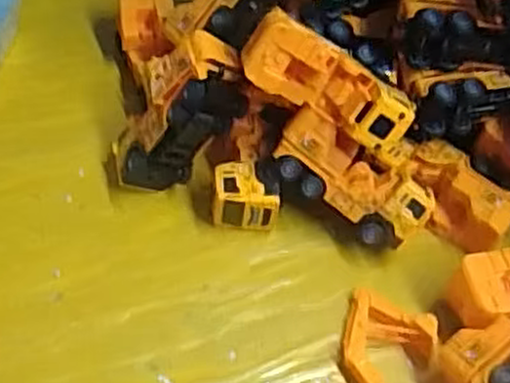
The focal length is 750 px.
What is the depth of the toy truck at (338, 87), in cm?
40.9
